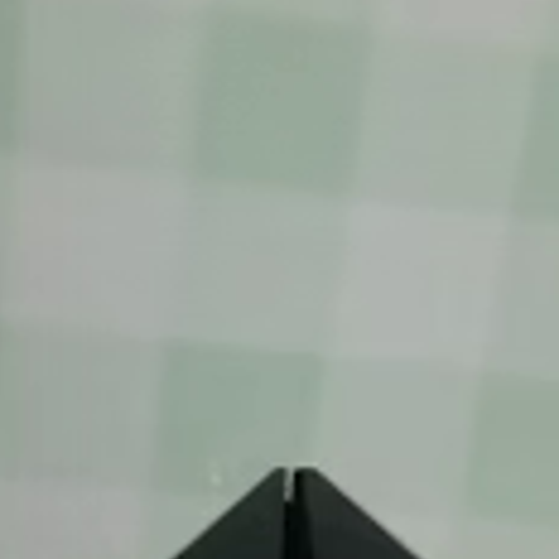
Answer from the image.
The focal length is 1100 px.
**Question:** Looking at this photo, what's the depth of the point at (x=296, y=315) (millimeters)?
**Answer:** roughly 285 millimeters

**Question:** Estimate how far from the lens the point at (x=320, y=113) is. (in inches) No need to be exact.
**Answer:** roughly 11 inches

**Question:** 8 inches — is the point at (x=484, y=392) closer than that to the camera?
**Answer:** no

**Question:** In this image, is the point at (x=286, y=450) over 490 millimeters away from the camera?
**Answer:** no

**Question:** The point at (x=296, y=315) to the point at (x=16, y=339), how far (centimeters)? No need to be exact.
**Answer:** roughly 7 centimeters

